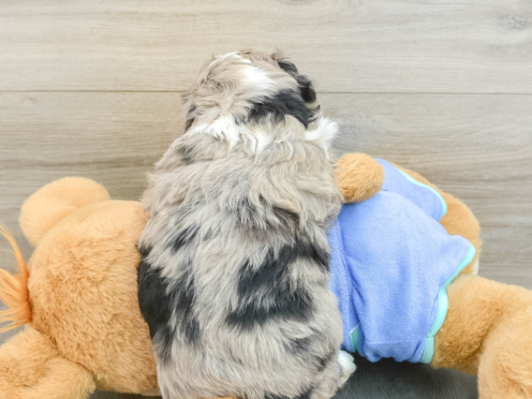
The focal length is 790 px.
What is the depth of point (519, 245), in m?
0.823
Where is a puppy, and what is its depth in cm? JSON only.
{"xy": [244, 244], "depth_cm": 56.0}
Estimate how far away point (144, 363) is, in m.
0.621
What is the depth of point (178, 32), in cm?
73.4
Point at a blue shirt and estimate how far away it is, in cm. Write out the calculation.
Position in the image: (394, 270)
Opposite edges: (387, 356), (402, 172)
Size in the image = sqrt((402 - 387)^2 + (356 - 172)^2) = 185 px
Real size ≈ 14.7 cm
Depth = focal length * real size / size in the image = 790 * 14.7 / 185 = 62.8 cm
